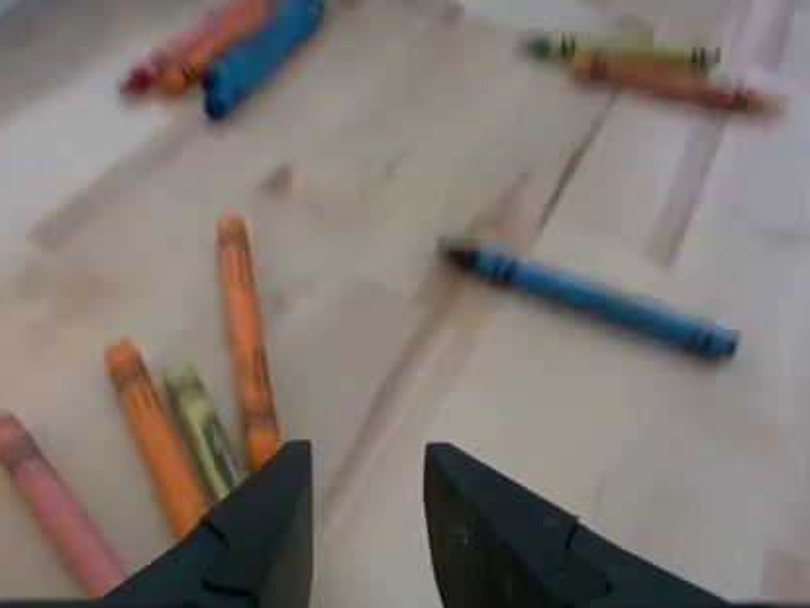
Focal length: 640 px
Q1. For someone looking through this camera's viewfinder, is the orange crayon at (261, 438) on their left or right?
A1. left

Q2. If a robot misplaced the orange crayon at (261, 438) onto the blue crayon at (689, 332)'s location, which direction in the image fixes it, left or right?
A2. left

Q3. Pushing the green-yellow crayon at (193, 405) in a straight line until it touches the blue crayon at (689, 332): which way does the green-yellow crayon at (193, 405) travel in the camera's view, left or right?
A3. right

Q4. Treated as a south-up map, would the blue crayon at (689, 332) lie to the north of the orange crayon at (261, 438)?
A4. no

